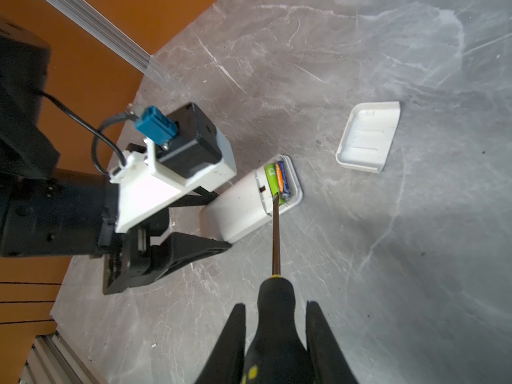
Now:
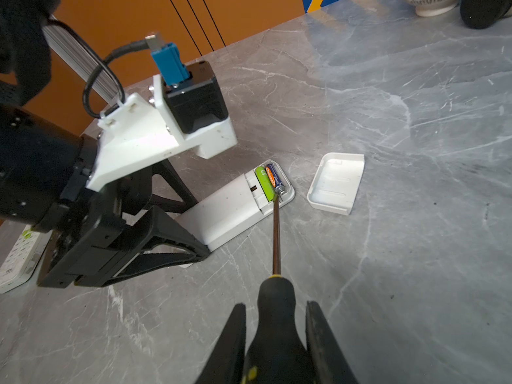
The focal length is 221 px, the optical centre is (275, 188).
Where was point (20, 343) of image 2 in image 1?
hidden
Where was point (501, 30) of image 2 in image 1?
out of view
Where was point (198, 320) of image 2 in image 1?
[248, 271]
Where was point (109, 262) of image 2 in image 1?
moved
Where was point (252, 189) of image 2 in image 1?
moved
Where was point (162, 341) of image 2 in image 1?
[224, 286]
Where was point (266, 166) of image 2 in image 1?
moved
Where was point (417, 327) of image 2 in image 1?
[446, 282]
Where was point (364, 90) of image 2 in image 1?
[405, 10]
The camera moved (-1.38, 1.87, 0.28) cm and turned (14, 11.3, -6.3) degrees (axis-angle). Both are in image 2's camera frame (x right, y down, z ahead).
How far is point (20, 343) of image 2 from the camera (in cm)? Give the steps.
Same point in image 1: hidden, so can't triangulate
Depth ≈ 24.1 cm
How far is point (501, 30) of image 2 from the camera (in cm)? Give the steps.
Same point in image 1: out of view, so can't triangulate
Depth ≈ 23.1 cm
